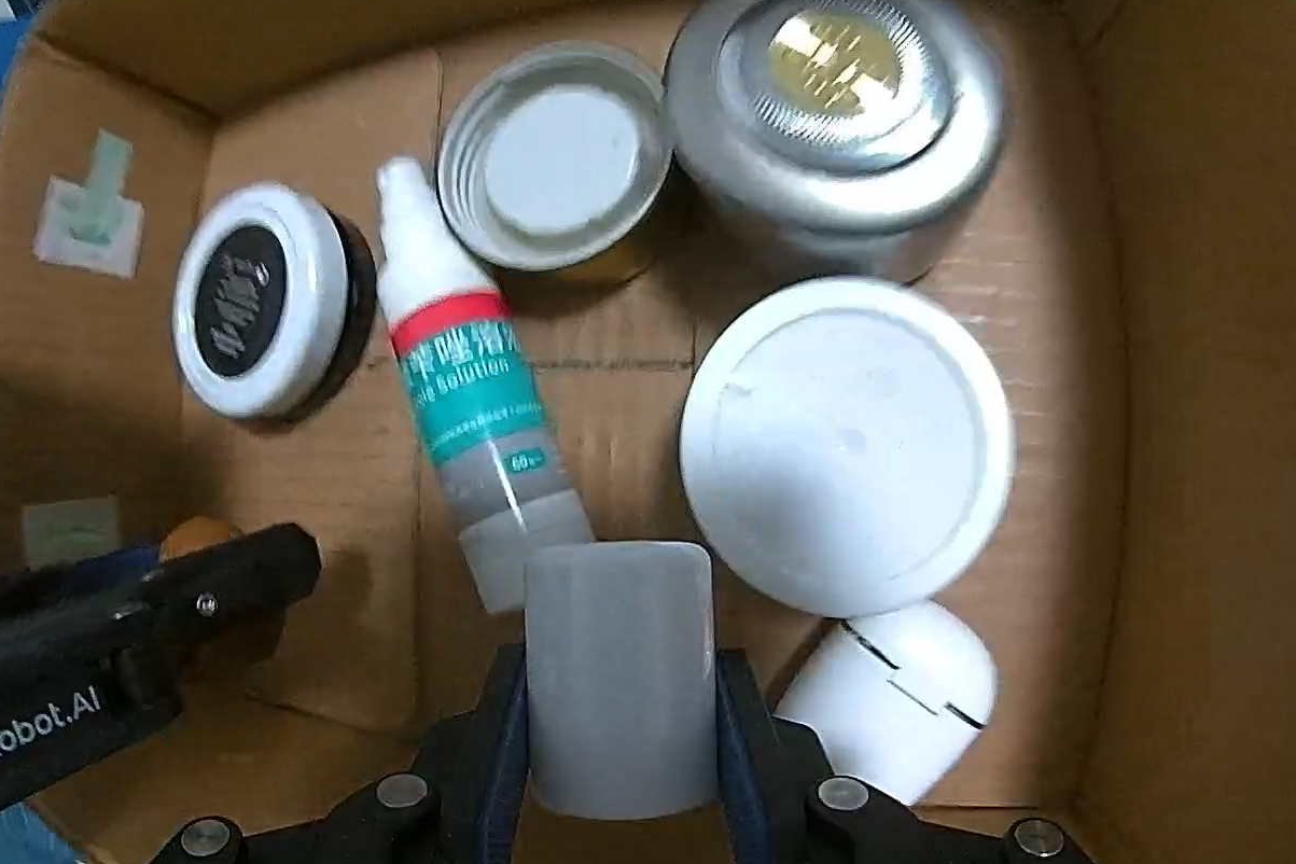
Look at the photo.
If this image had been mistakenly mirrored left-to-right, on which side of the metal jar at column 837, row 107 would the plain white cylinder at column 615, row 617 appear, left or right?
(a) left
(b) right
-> (b) right
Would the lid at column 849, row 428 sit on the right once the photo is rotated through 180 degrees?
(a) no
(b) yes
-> (a) no
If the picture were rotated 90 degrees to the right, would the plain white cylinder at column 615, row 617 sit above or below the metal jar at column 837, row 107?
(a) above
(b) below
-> (a) above
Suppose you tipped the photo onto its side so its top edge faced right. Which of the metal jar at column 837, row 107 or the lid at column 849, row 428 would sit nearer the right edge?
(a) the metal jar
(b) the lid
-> (a) the metal jar
